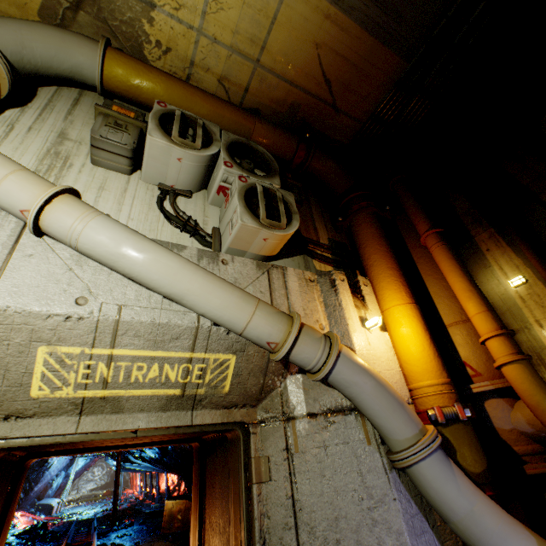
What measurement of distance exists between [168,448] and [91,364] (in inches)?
494

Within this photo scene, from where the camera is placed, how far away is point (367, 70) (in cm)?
439

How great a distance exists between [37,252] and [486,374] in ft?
15.1

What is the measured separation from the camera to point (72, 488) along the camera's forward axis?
3178 centimetres

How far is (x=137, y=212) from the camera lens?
120 inches

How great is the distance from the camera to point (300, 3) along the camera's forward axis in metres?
3.65

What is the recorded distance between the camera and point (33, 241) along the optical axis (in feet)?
6.89

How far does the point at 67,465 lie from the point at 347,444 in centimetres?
2819

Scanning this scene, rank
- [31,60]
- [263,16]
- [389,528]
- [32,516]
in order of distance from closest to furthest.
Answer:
1. [389,528]
2. [31,60]
3. [263,16]
4. [32,516]

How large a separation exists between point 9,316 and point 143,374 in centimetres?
97

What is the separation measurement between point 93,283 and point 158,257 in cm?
54

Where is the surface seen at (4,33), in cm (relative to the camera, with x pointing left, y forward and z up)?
(261, 266, 233)

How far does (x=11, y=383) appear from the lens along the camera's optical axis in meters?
1.88

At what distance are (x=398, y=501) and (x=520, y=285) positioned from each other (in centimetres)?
357

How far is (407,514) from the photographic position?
2191 millimetres

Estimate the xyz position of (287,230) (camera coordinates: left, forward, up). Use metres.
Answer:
(-0.16, 3.12, 0.48)

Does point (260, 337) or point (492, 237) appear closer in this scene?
point (260, 337)

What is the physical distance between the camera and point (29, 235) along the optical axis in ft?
6.92

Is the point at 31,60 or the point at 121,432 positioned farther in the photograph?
the point at 31,60

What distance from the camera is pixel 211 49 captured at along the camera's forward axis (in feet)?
12.9

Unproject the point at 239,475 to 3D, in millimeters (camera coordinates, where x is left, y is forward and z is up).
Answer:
(314, 2545, -1889)

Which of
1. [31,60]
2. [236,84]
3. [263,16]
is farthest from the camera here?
[236,84]

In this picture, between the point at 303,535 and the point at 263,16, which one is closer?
the point at 303,535
